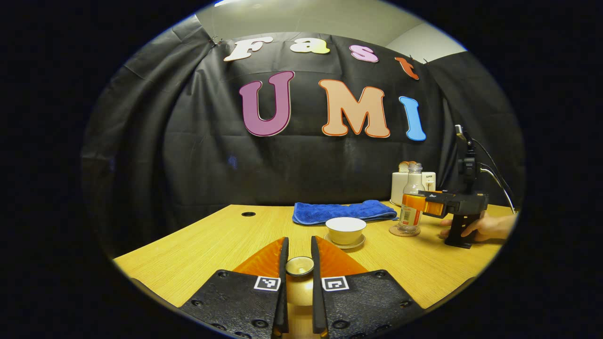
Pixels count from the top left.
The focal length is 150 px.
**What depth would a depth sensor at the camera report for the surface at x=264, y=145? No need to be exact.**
Around 0.60 m.

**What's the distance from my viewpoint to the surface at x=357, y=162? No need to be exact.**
Roughly 0.60 m.

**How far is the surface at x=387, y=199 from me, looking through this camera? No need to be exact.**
Close to 0.63 m.

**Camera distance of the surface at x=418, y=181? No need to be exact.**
Approximately 0.28 m.

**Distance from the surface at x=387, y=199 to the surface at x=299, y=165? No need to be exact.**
Roughly 0.45 m.

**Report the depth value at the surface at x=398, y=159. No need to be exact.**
Looks like 0.60 m.

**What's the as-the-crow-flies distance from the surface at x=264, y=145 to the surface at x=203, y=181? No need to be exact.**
Somewhere around 0.34 m.

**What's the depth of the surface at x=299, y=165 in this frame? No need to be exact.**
The depth is 0.61 m.

